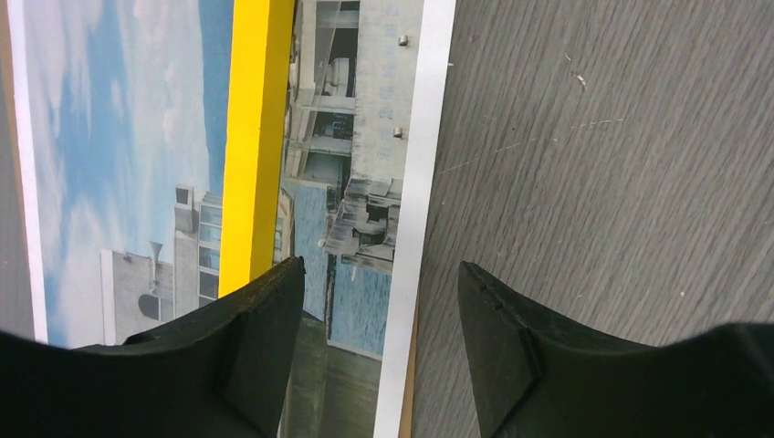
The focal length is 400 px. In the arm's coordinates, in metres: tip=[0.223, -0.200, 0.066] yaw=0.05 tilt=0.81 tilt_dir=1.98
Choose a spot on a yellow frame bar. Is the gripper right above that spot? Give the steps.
Yellow frame bar: at (262, 40)
Spot straight below the gripper: (414, 246)
Gap right in the image ≈ -0.065 m
Gap up in the image ≈ 0.095 m
Image right, in the arm's axes = (cos(yaw), sin(yaw)) = (cos(0.05), sin(0.05)) = (0.999, 0.050)
Image up, in the arm's axes = (-sin(yaw), cos(yaw)) = (-0.050, 0.999)
Move = gap right × image right + gap up × image up = -0.065 × (0.999, 0.050) + 0.095 × (-0.050, 0.999) = (-0.070, 0.092) m
New position = tip + move = (0.223, -0.200) + (-0.070, 0.092) = (0.153, -0.108) m
Distance to move = √((-0.070)² + 0.092²) = 0.116 m
Lined up (within 0.02 m)? 0.116 ≥ 0.02, so no
